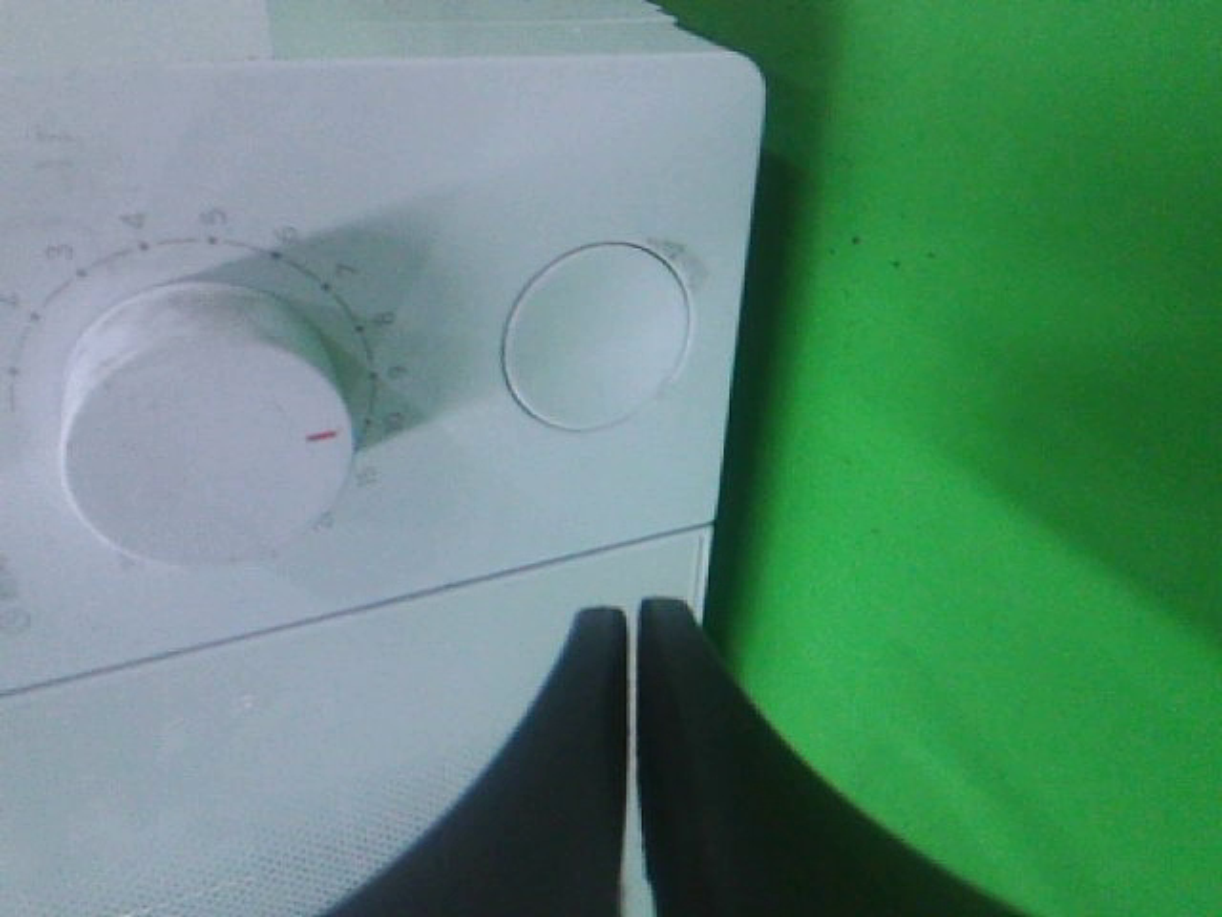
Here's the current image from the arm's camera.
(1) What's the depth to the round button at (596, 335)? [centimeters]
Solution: About 15.8 cm.
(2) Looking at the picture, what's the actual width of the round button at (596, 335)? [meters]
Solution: About 0.033 m, judging by the image.
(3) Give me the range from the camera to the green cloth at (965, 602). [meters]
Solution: 0.150 m or so.
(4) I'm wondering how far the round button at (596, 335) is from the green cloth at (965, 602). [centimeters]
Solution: My estimate is 7.2 cm.
